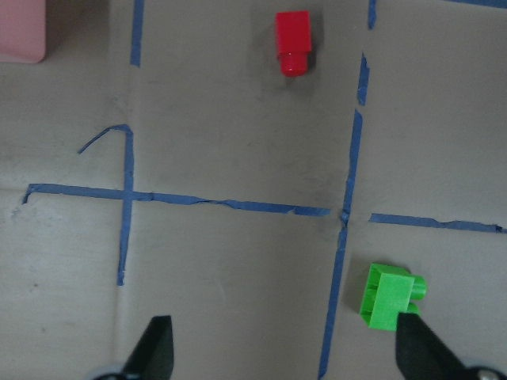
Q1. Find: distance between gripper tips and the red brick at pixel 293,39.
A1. 27.7cm.

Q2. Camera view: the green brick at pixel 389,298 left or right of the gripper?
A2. Right.

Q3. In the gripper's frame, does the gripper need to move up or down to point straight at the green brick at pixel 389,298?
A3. Down.

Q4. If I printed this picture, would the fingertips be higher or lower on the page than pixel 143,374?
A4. Higher.

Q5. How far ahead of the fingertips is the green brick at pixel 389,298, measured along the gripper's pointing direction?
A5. 22.1cm.

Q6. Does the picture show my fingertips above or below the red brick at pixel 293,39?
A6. Below.

